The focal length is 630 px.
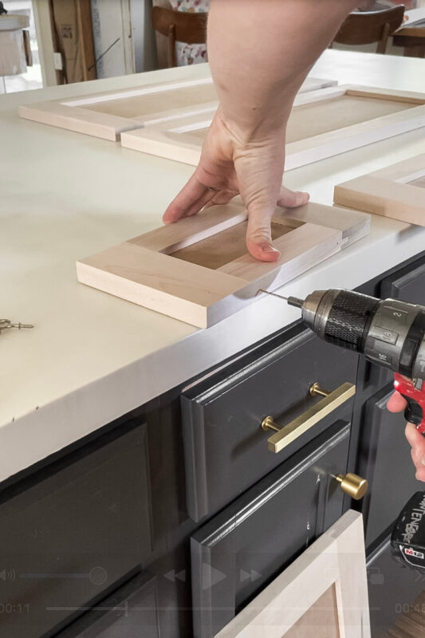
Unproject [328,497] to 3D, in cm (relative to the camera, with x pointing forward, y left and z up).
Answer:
(77, -14, -22)

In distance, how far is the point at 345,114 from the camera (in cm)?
109

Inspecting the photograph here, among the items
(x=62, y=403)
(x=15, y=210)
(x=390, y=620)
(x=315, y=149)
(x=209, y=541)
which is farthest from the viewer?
(x=390, y=620)

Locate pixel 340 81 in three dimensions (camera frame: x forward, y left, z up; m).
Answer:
(1.40, -0.29, 0.53)

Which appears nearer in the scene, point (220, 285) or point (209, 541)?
point (220, 285)

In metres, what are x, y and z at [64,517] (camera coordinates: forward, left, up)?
(0.48, 0.11, -0.15)

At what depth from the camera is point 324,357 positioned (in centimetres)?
69

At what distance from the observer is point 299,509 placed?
2.38 ft

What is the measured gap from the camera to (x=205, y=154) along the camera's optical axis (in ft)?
2.17

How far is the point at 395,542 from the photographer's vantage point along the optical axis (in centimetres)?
74

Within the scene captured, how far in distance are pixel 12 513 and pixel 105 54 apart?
382 centimetres

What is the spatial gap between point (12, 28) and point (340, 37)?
1.52 meters

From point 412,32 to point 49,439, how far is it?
3.43 m

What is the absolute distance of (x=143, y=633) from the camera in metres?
0.60

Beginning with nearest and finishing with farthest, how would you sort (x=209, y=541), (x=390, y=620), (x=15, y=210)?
(x=209, y=541) < (x=15, y=210) < (x=390, y=620)

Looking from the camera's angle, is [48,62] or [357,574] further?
[48,62]

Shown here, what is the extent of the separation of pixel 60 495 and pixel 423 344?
12.0 inches

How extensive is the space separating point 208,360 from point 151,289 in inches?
3.0

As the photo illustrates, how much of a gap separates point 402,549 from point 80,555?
404 millimetres

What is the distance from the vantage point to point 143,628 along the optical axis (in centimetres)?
60

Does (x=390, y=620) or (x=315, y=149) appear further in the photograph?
(x=390, y=620)

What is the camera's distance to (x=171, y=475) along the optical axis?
0.57 m

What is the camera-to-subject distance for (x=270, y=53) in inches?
20.4
